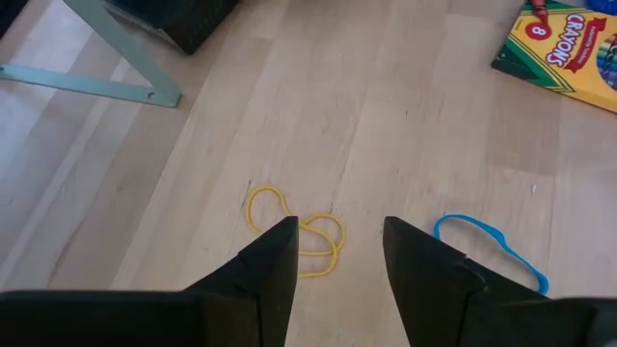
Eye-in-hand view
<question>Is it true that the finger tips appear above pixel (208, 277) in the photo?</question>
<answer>Yes.</answer>
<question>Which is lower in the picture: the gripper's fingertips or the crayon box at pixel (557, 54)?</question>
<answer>The gripper's fingertips are lower in the picture.</answer>
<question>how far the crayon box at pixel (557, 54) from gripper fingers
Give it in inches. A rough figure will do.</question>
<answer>About 9 in straight-line.</answer>
